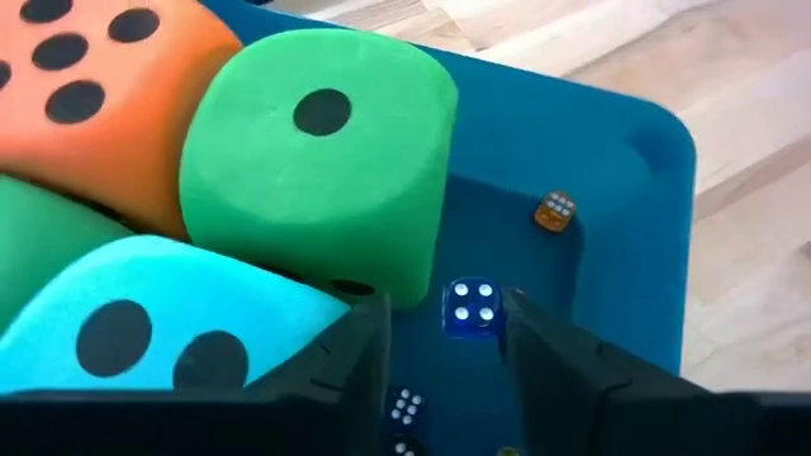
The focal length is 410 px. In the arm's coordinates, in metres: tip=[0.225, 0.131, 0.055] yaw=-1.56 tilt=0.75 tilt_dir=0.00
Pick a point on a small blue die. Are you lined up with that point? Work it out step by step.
Small blue die: pixel (473, 308)
Spot straight below the gripper: (446, 302)
Gap right in the image ≈ 0.007 m
Gap up in the image ≈ -0.003 m
Image right, in the arm's axes = (cos(yaw), sin(yaw)) = (cos(-1.56), sin(-1.56)) = (0.011, -1.000)
Image up, in the arm's axes = (-sin(yaw), cos(yaw)) = (1.000, 0.011)
Move = gap right × image right + gap up × image up = 0.007 × (0.011, -1.000) + (-0.003) × (1.000, 0.011) = (-0.003, -0.007) m
Goal = tip + move = (0.225, 0.131) + (-0.003, -0.007) = (0.222, 0.124) m
Length of the move = √((-0.003)² + (-0.007)²) = 0.008 m
Lined up (within 0.02 m)? 0.008 < 0.02, so yes
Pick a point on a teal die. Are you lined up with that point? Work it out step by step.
Teal die: pixel (166, 336)
Spot straight below the gripper: (446, 302)
Gap right in the image ≈ -0.066 m
Gap up in the image ≈ -0.011 m
Image right, in the arm's axes = (cos(yaw), sin(yaw)) = (cos(-1.56), sin(-1.56)) = (0.011, -1.000)
Image up, in the arm's axes = (-sin(yaw), cos(yaw)) = (1.000, 0.011)
Move = gap right × image right + gap up × image up = -0.066 × (0.011, -1.000) + (-0.011) × (1.000, 0.011) = (-0.012, 0.066) m
Goal = tip + move = (0.225, 0.131) + (-0.012, 0.066) = (0.213, 0.197) m
Length of the move = √((-0.012)² + 0.066²) = 0.067 m
Lined up (within 0.02 m)? 0.067 ≥ 0.02, so no
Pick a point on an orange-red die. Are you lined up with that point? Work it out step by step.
Orange-red die: pixel (88, 88)
Spot straight below the gripper: (446, 302)
Gap right in the image ≈ -0.107 m
Gap up in the image ≈ 0.062 m
Image right, in the arm's axes = (cos(yaw), sin(yaw)) = (cos(-1.56), sin(-1.56)) = (0.011, -1.000)
Image up, in the arm's axes = (-sin(yaw), cos(yaw)) = (1.000, 0.011)
Move = gap right × image right + gap up × image up = -0.107 × (0.011, -1.000) + 0.062 × (1.000, 0.011) = (0.061, 0.108) m
Goal = tip + move = (0.225, 0.131) + (0.061, 0.108) = (0.286, 0.239) m
Length of the move = √(0.061² + 0.108²) = 0.124 m
Lined up (within 0.02 m)? 0.124 ≥ 0.02, so no
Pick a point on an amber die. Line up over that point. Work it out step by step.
Amber die: pixel (555, 210)
Spot straight below the gripper: (446, 302)
Gap right in the image ≈ 0.057 m
Gap up in the image ≈ 0.055 m
Image right, in the arm's axes = (cos(yaw), sin(yaw)) = (cos(-1.56), sin(-1.56)) = (0.011, -1.000)
Image up, in the arm's axes = (-sin(yaw), cos(yaw)) = (1.000, 0.011)
Move = gap right × image right + gap up × image up = 0.057 × (0.011, -1.000) + 0.055 × (1.000, 0.011) = (0.056, -0.056) m
Goal = tip + move = (0.225, 0.131) + (0.056, -0.056) = (0.281, 0.075) m
Length of the move = √(0.056² + (-0.056)²) = 0.079 m
Lined up before the move (within 0.02 m)? 0.079 ≥ 0.02, so no
